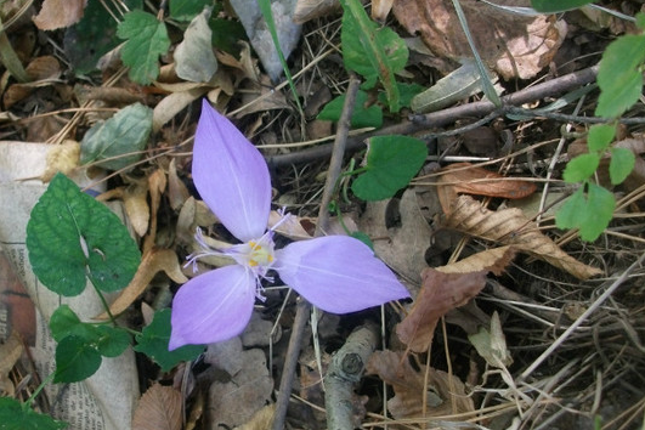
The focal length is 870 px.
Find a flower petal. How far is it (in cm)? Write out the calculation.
Pixel: (231, 175)
Edges: (202, 102), (255, 238)
Apparent size = √((255 − 202)² + (238 − 102)²) = 146 px
Physical size ≈ 4.9 cm
Distance = focal length × physical size ÷ apparent size = 870 × 4.9 ÷ 146 = 29.2 cm
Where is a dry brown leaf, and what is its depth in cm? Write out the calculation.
Pixel: (485, 23)
Edges: (394, 3), (560, 43)
Apparent size = √((560 − 394)² + (43 − 3)²) = 171 px
Physical size ≈ 6.4 cm
Distance = focal length × physical size ÷ apparent size = 870 × 6.4 ÷ 171 = 32.6 cm
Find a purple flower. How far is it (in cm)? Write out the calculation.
Pixel: (256, 256)
Edges: (193, 179), (346, 312)
Apparent size = √((346 − 193)² + (312 − 179)²) = 203 px
Physical size ≈ 6.7 cm
Distance = focal length × physical size ÷ apparent size = 870 × 6.7 ÷ 203 = 28.7 cm
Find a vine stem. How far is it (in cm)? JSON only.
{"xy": [301, 321], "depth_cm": 30.2}
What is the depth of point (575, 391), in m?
0.284
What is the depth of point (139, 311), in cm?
35.2
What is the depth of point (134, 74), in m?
0.361
